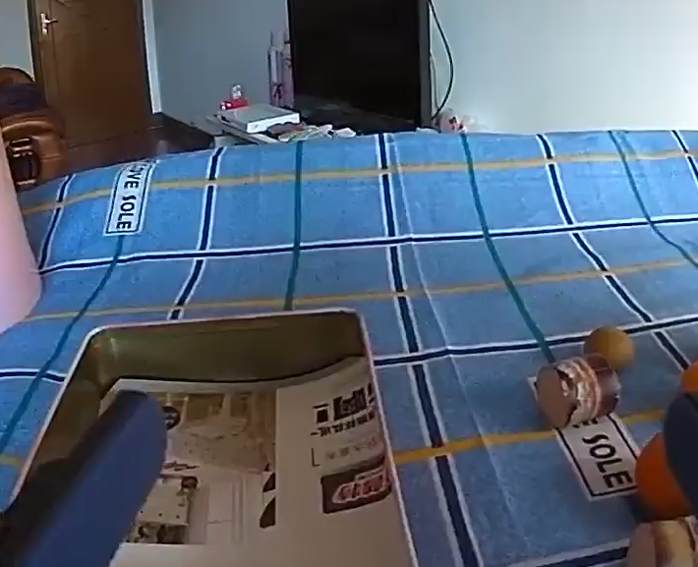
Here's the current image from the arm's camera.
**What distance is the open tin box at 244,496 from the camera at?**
around 25.8 centimetres

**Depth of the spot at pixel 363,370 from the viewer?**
around 30.7 centimetres

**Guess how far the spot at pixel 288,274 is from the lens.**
around 45.3 centimetres

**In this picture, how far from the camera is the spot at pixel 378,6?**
around 170.8 centimetres

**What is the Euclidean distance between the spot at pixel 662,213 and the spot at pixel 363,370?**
around 35.3 centimetres

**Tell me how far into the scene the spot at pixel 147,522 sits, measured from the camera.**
around 24.3 centimetres

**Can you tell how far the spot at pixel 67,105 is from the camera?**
around 389.8 centimetres

